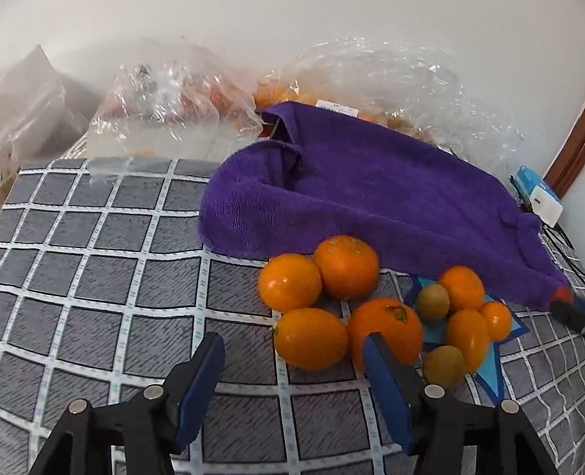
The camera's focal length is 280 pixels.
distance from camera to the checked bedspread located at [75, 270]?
Roughly 13.4 centimetres.

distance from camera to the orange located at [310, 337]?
Roughly 11.8 centimetres.

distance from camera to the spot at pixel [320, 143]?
Roughly 30.4 centimetres.

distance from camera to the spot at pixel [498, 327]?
Roughly 15.1 centimetres.

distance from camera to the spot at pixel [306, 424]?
Roughly 10.7 centimetres.

